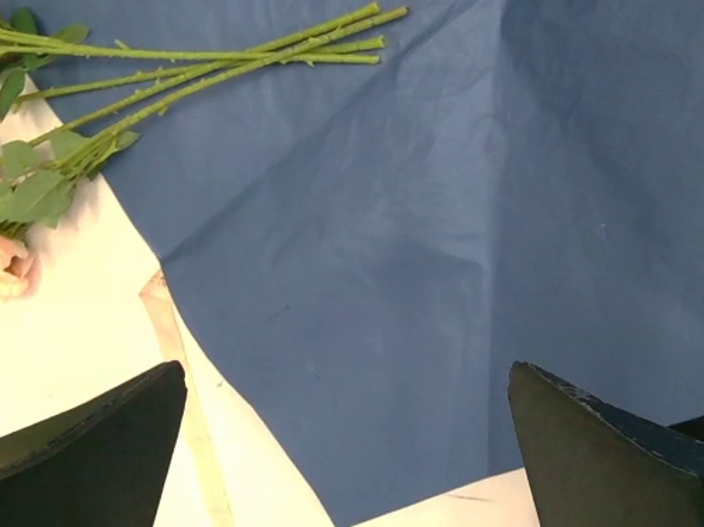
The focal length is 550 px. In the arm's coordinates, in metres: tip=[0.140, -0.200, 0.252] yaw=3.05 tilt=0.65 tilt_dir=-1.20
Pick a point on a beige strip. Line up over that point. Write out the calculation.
Beige strip: at (156, 295)
Going straight down, the gripper lands at: (464, 234)
Offset right in the picture ≈ -0.253 m
Offset up in the picture ≈ -0.066 m
Picture right, in the arm's axes = (cos(yaw), sin(yaw)) = (cos(3.05), sin(3.05)) = (-0.996, 0.091)
Picture up, in the arm's axes = (-sin(yaw), cos(yaw)) = (-0.091, -0.996)
Move = offset right × picture right + offset up × picture up = -0.253 × (-0.996, 0.091) + (-0.066) × (-0.091, -0.996) = (0.258, 0.043) m
Goal = tip + move = (0.140, -0.200) + (0.258, 0.043) = (0.398, -0.157) m
Length of the move = √(0.258² + 0.043²) = 0.262 m
Lined up before the move (within 0.02 m)? 0.262 ≥ 0.02, so no
